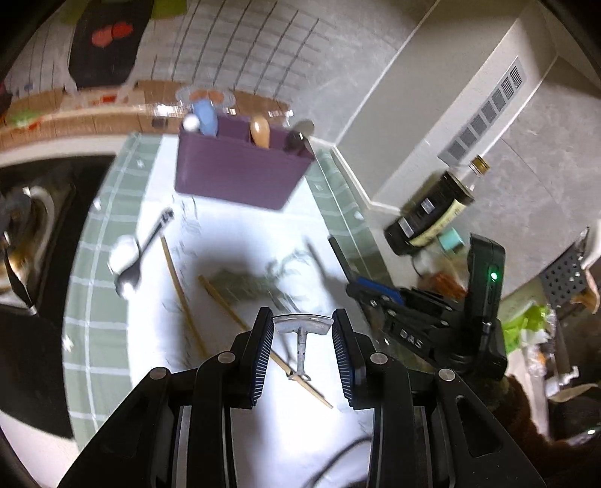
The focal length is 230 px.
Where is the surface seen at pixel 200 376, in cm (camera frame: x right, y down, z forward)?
(-3.5, 4.2, 6.5)

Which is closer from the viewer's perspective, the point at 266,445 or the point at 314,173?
the point at 266,445

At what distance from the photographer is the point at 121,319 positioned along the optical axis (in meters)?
0.176

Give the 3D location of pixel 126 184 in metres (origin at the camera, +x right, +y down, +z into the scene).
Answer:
(-0.259, -0.103, 0.257)

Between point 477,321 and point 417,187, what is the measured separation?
0.348m

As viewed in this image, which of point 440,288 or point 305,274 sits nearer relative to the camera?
point 305,274

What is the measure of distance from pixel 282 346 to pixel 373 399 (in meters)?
0.193

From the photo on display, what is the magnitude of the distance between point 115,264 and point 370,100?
0.540 meters

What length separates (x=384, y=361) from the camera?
2.93 inches

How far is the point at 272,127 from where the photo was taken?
0.318m

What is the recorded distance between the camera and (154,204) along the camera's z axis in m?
0.270

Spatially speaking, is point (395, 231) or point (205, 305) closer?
point (205, 305)

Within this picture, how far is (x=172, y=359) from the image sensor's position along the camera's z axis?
7.23 inches

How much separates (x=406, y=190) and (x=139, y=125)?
544mm

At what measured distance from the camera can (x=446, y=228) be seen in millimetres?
411

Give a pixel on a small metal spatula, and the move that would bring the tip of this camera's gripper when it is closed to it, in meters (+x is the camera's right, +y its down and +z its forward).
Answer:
[302, 326], offset (0.001, 0.006, -0.005)

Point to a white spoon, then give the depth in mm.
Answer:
(124, 250), 211 mm

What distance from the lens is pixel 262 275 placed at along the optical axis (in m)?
0.290

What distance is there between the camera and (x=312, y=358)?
253 millimetres
